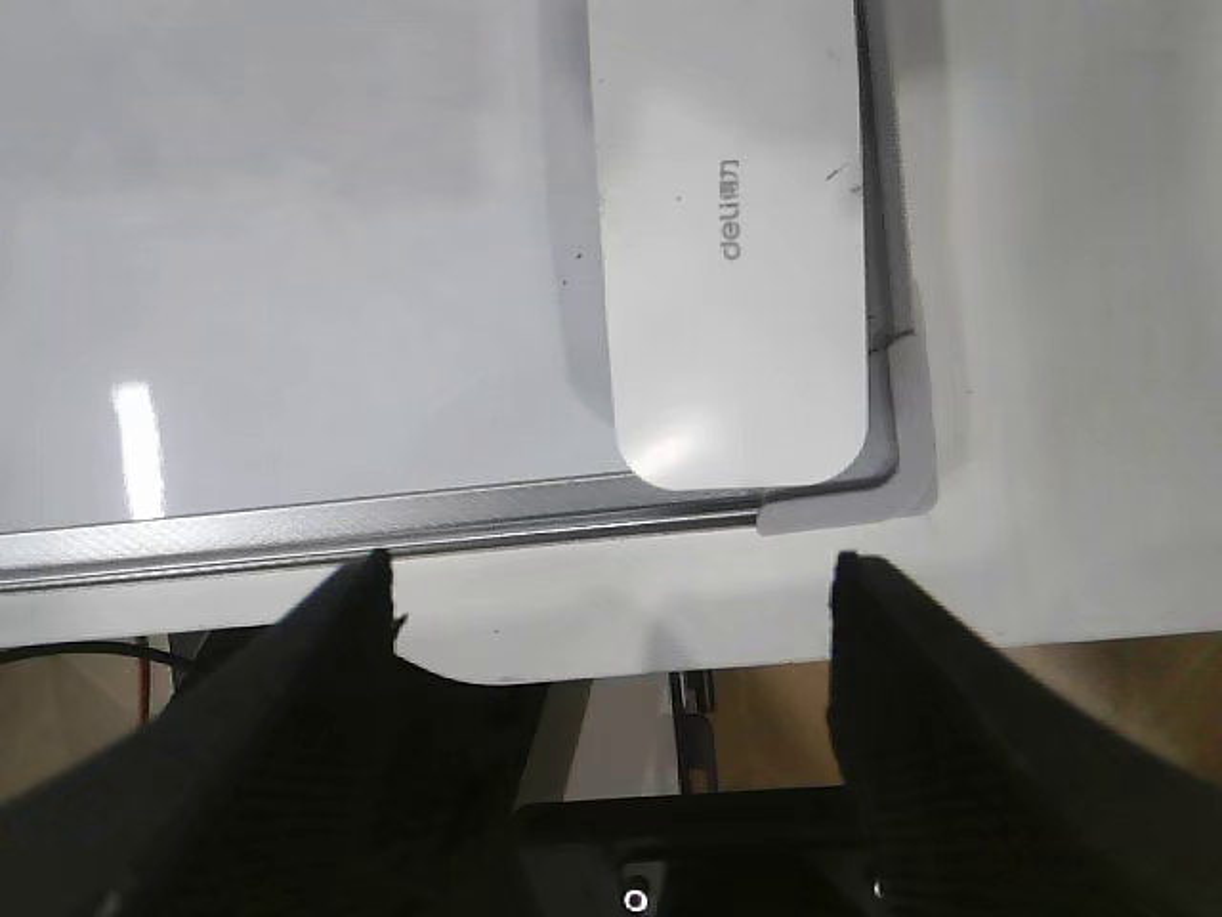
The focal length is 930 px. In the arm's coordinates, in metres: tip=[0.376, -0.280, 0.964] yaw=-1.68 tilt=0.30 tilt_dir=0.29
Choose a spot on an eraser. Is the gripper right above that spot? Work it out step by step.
Eraser: pixel (736, 251)
Spot straight below the gripper: (650, 457)
Gap right in the image ≈ 0.020 m
Gap up in the image ≈ 0.049 m
Image right, in the arm's axes = (cos(yaw), sin(yaw)) = (cos(-1.68), sin(-1.68)) = (-0.109, -0.994)
Image up, in the arm's axes = (-sin(yaw), cos(yaw)) = (0.994, -0.109)
Move = gap right * image right + gap up * image up = 0.020 * (-0.109, -0.994) + 0.049 * (0.994, -0.109) = (0.047, -0.025) m
Goal = tip + move = (0.376, -0.280) + (0.047, -0.025) = (0.423, -0.305) m
Length of the move = sqrt(0.047^2 + (-0.025)^2) = 0.053 m
Lined up (within 0.02 m)? 0.053 >= 0.02, so no
